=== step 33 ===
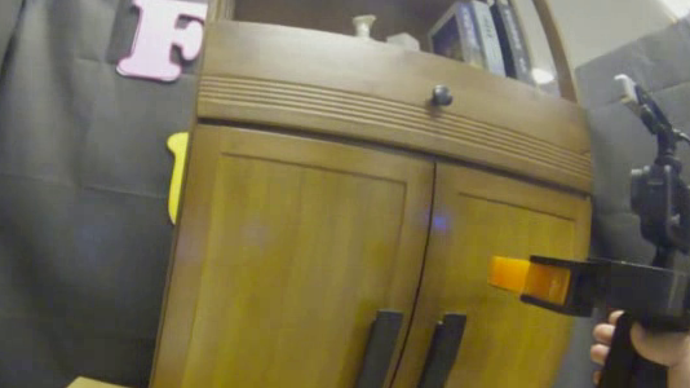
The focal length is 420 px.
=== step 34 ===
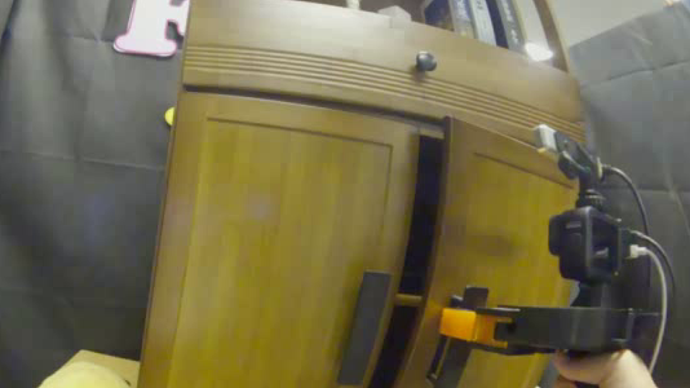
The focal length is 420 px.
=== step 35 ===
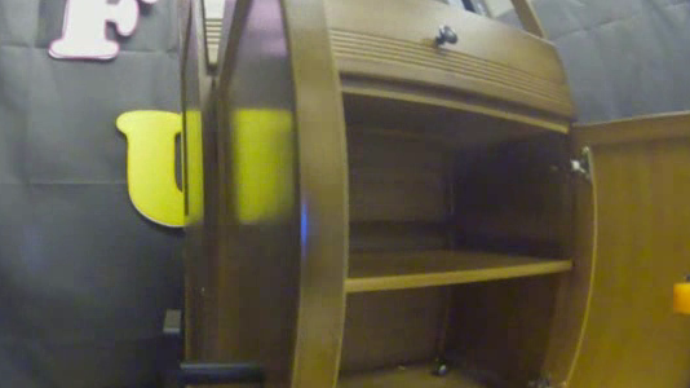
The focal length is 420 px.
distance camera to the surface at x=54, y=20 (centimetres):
69.5
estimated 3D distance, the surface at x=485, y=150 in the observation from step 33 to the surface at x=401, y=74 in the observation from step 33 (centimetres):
13.7
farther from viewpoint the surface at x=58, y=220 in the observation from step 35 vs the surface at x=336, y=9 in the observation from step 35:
surface at x=58, y=220 in the observation from step 35
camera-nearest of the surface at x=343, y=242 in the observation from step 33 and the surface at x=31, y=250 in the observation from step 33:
surface at x=343, y=242 in the observation from step 33
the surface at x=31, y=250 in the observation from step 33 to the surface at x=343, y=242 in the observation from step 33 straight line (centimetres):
75.0
